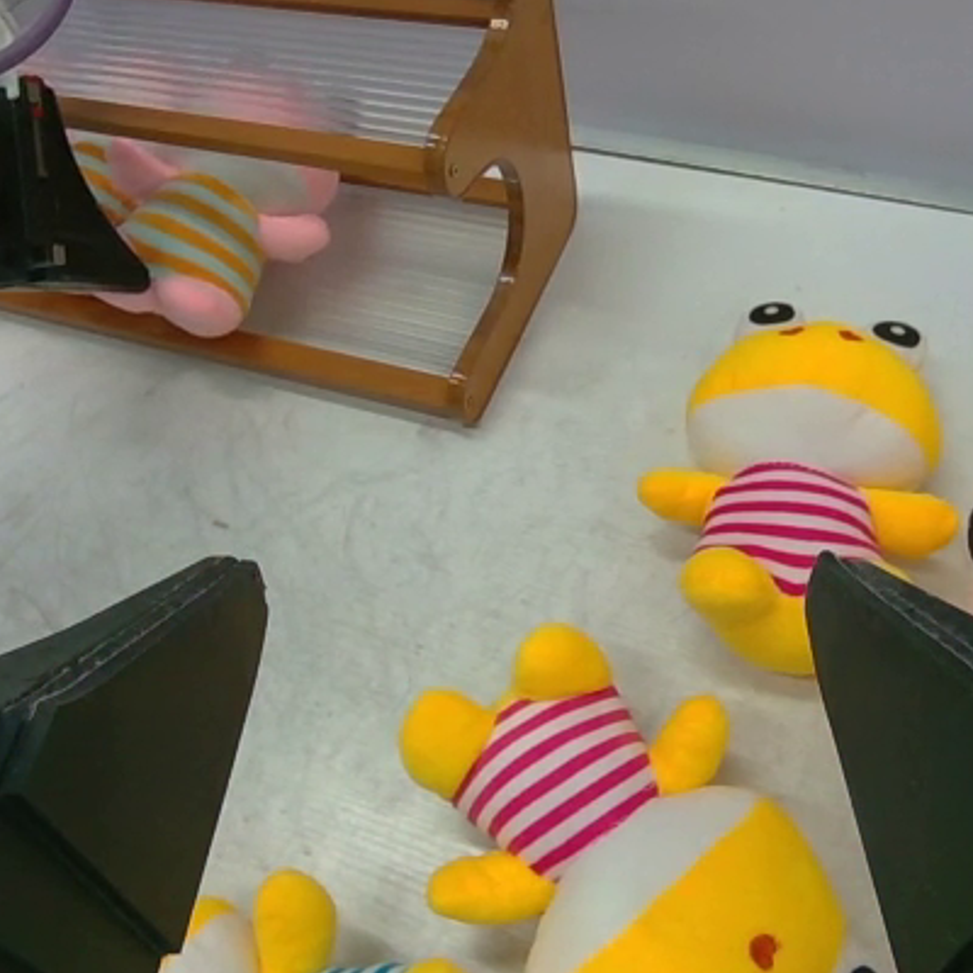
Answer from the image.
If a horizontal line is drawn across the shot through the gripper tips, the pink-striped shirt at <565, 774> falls below it.
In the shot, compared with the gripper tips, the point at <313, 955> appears lower.
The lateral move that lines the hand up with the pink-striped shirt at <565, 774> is 0.6 in to the right.
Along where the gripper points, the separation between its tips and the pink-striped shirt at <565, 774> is 2.4 in.
